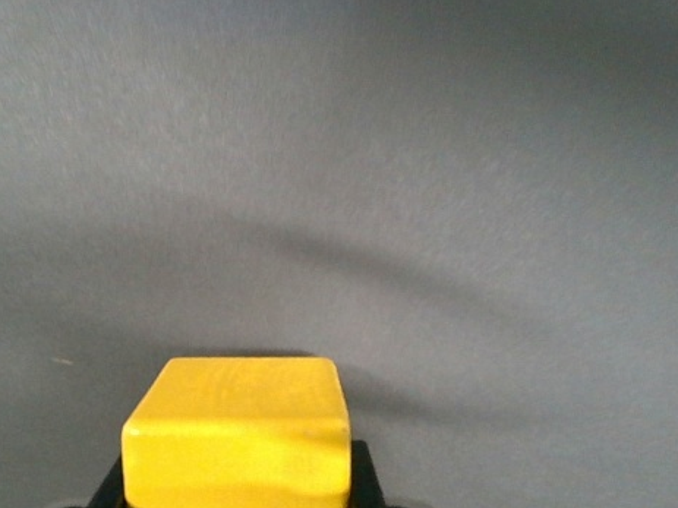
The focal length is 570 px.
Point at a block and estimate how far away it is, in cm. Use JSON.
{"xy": [236, 442], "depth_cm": 12.6}
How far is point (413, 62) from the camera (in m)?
0.174
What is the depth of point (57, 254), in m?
0.186
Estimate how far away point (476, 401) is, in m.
0.185
